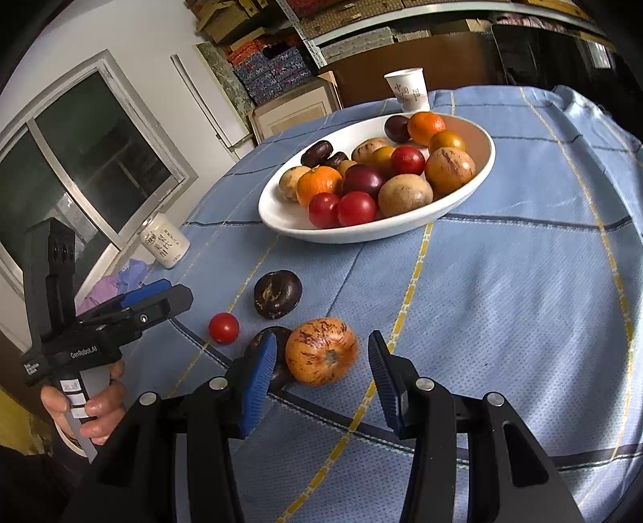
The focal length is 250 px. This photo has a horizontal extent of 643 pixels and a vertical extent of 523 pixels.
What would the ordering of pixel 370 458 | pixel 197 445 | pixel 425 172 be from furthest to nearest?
pixel 425 172 → pixel 370 458 → pixel 197 445

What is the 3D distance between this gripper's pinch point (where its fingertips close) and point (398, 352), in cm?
4.3

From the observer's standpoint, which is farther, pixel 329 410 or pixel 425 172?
pixel 425 172

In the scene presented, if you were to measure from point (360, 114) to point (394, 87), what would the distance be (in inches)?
5.55

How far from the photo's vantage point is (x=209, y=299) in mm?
257

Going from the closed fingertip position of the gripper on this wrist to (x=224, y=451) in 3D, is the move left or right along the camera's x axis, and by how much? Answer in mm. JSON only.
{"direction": "left", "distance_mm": 27}

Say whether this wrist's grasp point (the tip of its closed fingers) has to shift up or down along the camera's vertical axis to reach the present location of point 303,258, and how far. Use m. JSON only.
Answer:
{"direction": "up", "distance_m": 0.051}

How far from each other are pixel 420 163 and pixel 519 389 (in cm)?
17.4

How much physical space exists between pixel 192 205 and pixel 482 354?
150.5cm

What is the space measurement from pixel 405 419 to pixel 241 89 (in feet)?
6.241

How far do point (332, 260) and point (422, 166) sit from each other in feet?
0.356

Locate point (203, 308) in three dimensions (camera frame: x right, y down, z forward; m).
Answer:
(-0.133, 0.038, 0.250)

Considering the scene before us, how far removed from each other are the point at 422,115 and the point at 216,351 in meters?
0.328

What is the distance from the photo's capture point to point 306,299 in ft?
0.628

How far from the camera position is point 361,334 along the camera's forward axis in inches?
5.96

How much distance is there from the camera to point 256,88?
1.288 meters

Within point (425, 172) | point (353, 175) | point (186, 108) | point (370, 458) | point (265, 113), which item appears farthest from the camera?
point (265, 113)

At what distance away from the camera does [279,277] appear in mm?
187

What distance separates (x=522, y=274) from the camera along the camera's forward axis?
4.77 inches

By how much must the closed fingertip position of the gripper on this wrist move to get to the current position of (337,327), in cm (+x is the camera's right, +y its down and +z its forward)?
(0.7, -0.8, 0.2)

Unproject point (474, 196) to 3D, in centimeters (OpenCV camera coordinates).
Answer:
(13.1, -6.8, 17.9)

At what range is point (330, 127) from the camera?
0.488 m

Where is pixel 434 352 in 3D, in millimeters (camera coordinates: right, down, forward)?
(62, 44, 124)

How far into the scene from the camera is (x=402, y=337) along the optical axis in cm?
13.9

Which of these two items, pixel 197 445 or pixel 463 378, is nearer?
pixel 197 445

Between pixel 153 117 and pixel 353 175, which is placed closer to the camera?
pixel 353 175

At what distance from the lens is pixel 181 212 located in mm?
1222
